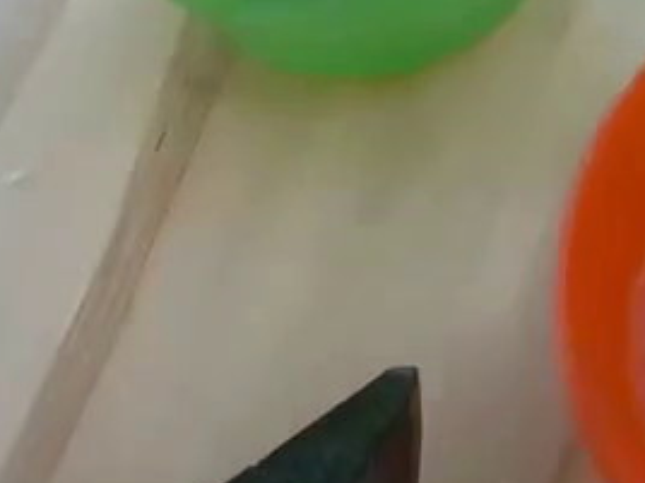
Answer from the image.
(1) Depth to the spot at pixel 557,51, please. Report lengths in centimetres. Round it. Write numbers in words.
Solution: eighteen centimetres
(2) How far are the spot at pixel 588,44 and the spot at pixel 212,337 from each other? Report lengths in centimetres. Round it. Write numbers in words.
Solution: eleven centimetres
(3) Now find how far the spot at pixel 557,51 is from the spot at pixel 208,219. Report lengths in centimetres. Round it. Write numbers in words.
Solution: nine centimetres
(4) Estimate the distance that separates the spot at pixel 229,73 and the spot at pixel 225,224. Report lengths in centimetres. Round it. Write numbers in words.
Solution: four centimetres
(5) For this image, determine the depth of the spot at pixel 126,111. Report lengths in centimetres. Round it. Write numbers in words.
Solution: twenty-one centimetres
